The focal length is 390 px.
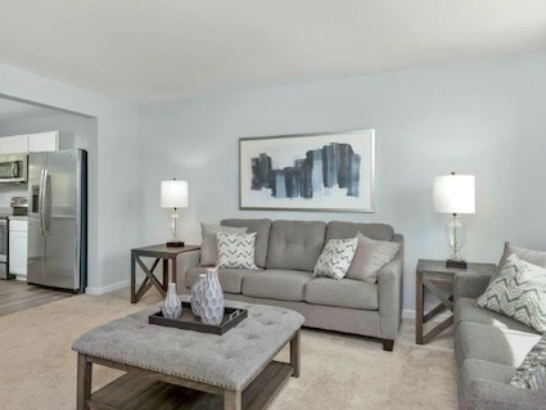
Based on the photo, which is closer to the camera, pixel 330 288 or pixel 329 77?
pixel 330 288

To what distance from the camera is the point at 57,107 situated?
4.01 meters

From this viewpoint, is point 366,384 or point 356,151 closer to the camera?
point 366,384

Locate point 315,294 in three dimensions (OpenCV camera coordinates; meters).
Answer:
(0.33, 0.73, 3.24)

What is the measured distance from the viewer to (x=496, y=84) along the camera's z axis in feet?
11.8

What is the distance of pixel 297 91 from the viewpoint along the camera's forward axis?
4275 millimetres

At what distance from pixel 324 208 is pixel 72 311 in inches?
109

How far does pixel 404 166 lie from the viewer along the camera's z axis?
3.89m

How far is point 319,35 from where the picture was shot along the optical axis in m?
2.99

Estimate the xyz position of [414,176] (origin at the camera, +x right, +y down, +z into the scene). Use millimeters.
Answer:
(1327, -270, 3855)

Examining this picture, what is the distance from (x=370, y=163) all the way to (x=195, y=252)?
1.99m

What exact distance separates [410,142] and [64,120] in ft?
14.6

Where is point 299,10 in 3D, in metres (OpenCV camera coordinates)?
(0.17, -1.27, 2.58)

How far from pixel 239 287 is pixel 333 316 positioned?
2.80 feet

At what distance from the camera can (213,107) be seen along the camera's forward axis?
184 inches

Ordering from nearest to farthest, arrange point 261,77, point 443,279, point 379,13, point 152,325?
point 152,325 → point 379,13 → point 443,279 → point 261,77

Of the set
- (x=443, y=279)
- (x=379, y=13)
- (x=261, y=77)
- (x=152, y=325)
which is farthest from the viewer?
(x=261, y=77)

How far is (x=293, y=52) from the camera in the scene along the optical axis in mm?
3311

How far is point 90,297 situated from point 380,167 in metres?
3.52

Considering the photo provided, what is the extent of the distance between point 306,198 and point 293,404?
234cm

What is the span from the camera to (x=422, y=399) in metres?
2.34

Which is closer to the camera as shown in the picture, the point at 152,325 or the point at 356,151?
the point at 152,325

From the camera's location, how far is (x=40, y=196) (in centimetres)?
471
